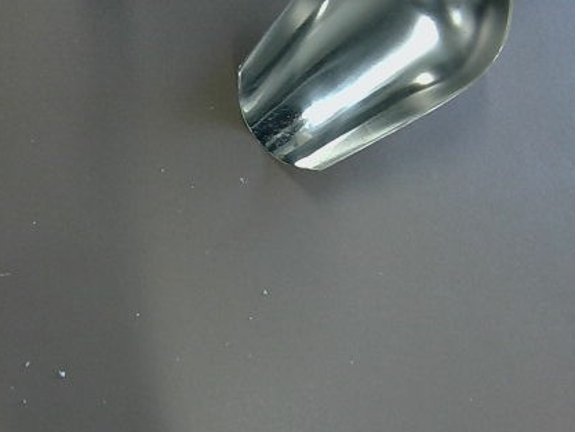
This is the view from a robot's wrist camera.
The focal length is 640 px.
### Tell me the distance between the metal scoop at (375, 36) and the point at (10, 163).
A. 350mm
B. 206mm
B.

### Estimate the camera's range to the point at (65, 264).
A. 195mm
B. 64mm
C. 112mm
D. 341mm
D.

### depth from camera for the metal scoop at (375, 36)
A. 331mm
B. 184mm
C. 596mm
A.

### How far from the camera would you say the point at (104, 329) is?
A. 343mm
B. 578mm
A.

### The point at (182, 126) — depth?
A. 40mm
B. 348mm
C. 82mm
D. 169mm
B.

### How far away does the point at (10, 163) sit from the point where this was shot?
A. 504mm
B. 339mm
B.

